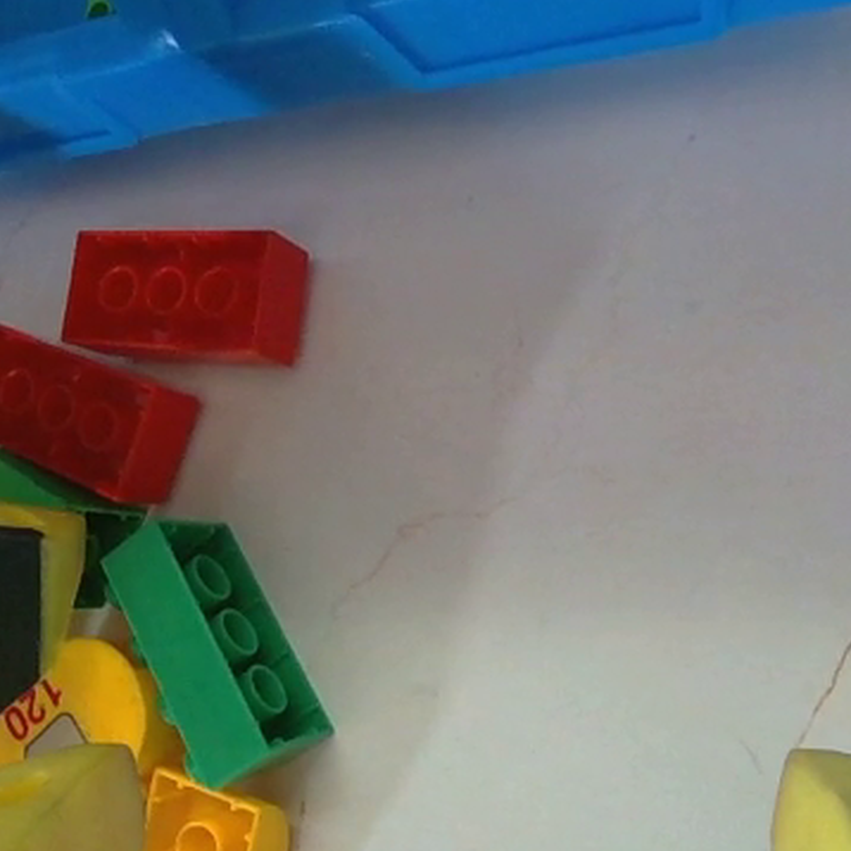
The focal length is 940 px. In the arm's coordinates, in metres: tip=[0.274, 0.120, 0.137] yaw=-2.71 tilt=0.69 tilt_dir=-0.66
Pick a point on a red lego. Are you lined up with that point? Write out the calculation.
Red lego: at (67, 412)
Where the gripper would land if lowered straight down: (656, 680)
Offset right in the picture ≈ -0.153 m
Offset up in the picture ≈ 0.067 m
Picture right, in the arm's axes = (cos(yaw), sin(yaw)) = (cos(-2.71), sin(-2.71)) = (-0.908, -0.418)
Picture up, in the arm's axes = (-sin(yaw), cos(yaw)) = (0.418, -0.908)
Move = offset right × picture right + offset up × picture up = -0.153 × (-0.908, -0.418) + 0.067 × (0.418, -0.908) = (0.167, 0.003) m
Goal = tip + move = (0.274, 0.120) + (0.167, 0.003) = (0.441, 0.123) m
Distance to move = √(0.167² + 0.003²) = 0.167 m
Lined up (within 0.02 m)? 0.167 ≥ 0.02, so no
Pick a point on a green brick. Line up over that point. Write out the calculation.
Green brick: at (243, 707)
Where the gripper would land if lowered straight down: (656, 680)
Offset right in the picture ≈ -0.088 m
Offset up in the picture ≈ -0.007 m
Picture right, in the arm's axes = (cos(yaw), sin(yaw)) = (cos(-2.71), sin(-2.71)) = (-0.908, -0.418)
Picture up, in the arm's axes = (-sin(yaw), cos(yaw)) = (0.418, -0.908)
Move = offset right × picture right + offset up × picture up = -0.088 × (-0.908, -0.418) + (-0.007) × (0.418, -0.908) = (0.077, 0.043) m
Goal = tip + move = (0.274, 0.120) + (0.077, 0.043) = (0.351, 0.163) m
Distance to move = √(0.077² + 0.043²) = 0.088 m
Lined up before the move (within 0.02 m)? 0.088 ≥ 0.02, so no
